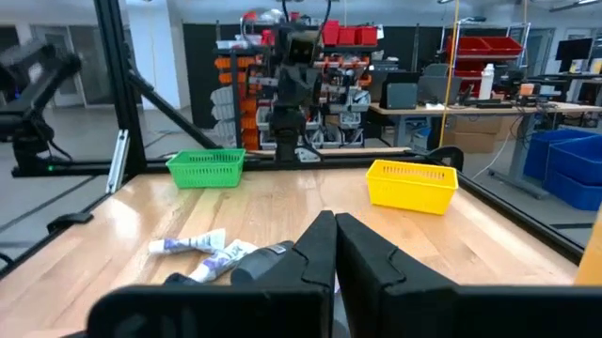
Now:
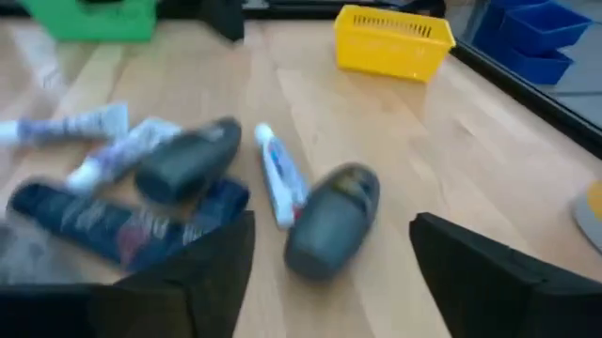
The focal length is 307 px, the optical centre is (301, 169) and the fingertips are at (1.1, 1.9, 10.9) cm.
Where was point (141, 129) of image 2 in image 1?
[232, 247]
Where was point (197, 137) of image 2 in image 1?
[269, 249]
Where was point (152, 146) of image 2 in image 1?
[239, 258]
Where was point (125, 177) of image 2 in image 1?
[222, 276]
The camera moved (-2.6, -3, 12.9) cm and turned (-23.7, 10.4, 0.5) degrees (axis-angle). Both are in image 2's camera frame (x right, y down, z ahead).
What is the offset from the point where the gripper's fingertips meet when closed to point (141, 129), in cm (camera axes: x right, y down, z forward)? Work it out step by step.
In image 1: (232, 247)
Lens distortion: small
Corrected for the turn = (232, 247) rotated by (23.7, -10.4, -0.5) degrees = (172, 119)
Shift in x = 172 - 141 = 31 px
Pixels from centre = 172 - 301 = -129 px
Depth = (focal length * move right - pixels from centre * move ahead) / shift = (307 * (-2.6) - (-129) * 12.9) / 31 = (-798.2 - (-1664.1)) / 31 = 865.9 / 31 = 27.9 cm
Right of the camera = (x - centre x) * depth / focal length = (141 - 301) * 27.9 / 307 = -14.5 cm
Down from the camera = (y - centre y) * depth / focal length = (129 - 169) * 27.9 / 307 = -3.6 cm
From the fingertips = (right, down, depth) - fingertips = (-14.5, -3.6, 27.9) - (1.1, 1.9, 10.9) = (-15.6, -5.5, 17.0) cm
Between the fingers? no
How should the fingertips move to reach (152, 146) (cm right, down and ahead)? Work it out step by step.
In image 1: (239, 258)
Lens distortion: small
Corrected for the turn = (239, 258) rotated by (23.7, -10.4, -0.5) degrees = (181, 130)
Shift in x = 181 - 152 = 29 px
Pixels from centre = 181 - 301 = -120 px
Depth = (focal length * move right - pixels from centre * move ahead) / shift = (307 * (-2.6) - (-120) * 12.9) / 29 = (-798.2 - (-1548)) / 29 = 749.8 / 29 = 25.9 cm
Right of the camera = (x - centre x) * depth / focal length = (152 - 301) * 25.9 / 307 = -12.6 cm
Down from the camera = (y - centre y) * depth / focal length = (146 - 169) * 25.9 / 307 = -1.9 cm
From the fingertips = (right, down, depth) - fingertips = (-12.6, -1.9, 25.9) - (1.1, 1.9, 10.9) = (-13.7, -3.8, 15.0) cm
Between the fingers? no
